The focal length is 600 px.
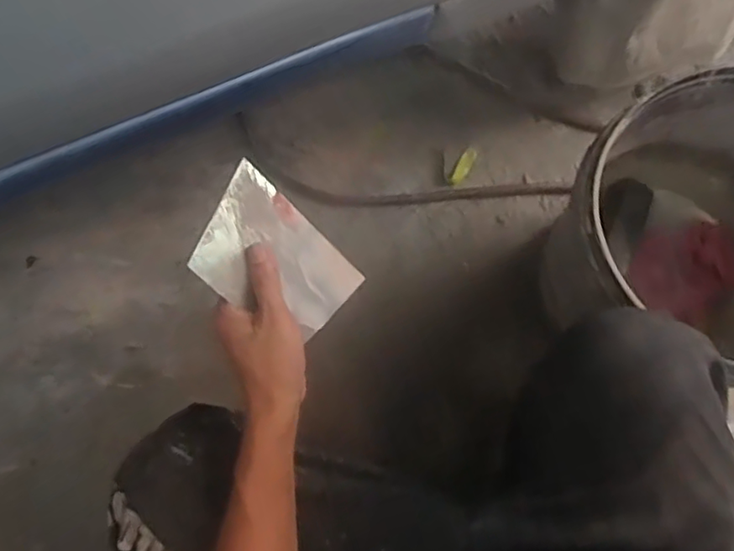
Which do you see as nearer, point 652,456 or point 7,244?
point 652,456

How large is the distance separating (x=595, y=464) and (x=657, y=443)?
0.045 m

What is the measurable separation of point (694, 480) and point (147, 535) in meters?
0.401

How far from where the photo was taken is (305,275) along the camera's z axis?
20.32 inches

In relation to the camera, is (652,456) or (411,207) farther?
(411,207)

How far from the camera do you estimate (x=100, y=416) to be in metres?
0.871

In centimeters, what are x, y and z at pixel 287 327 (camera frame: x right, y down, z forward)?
(-6.1, 4.0, 46.7)

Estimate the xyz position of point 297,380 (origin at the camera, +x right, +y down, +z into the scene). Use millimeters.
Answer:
(-53, 81, 466)

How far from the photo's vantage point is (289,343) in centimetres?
46.6

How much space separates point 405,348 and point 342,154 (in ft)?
1.091

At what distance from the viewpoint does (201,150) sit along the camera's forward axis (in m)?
0.961

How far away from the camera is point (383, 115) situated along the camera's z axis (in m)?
0.979

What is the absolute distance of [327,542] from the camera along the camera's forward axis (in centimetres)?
46.6

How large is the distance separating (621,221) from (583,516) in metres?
0.488

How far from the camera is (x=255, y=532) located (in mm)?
417

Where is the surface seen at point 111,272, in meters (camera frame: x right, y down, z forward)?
(-0.384, -0.004, 0.906)

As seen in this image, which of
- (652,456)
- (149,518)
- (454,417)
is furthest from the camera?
(454,417)

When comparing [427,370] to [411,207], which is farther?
[411,207]

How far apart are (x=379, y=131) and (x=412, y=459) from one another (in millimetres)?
510

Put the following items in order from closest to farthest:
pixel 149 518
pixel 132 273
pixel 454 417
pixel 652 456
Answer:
pixel 652 456, pixel 149 518, pixel 454 417, pixel 132 273

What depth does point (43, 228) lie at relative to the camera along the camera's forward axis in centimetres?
92.5

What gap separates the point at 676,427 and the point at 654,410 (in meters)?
0.017

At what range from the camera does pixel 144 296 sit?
88.9 cm
